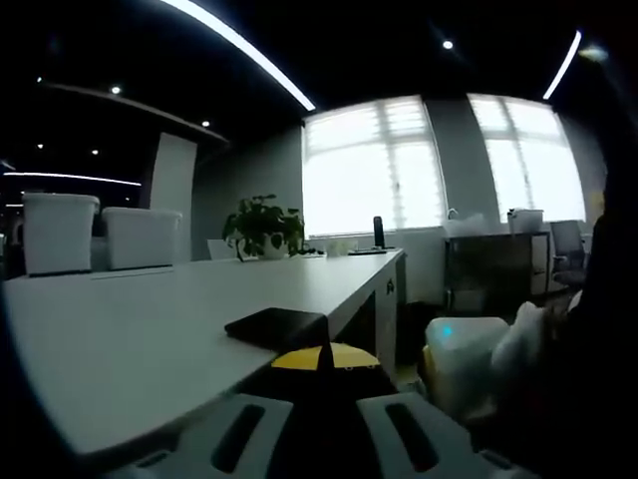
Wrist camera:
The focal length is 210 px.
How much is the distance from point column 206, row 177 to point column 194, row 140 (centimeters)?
about 97.5 centimeters
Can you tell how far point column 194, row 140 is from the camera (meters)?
about 2.707 meters
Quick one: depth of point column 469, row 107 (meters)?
about 1.854 meters
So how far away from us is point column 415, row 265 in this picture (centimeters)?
about 218.0 centimeters
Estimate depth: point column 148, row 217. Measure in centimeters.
about 63.1 centimeters
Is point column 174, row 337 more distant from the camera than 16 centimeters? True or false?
false
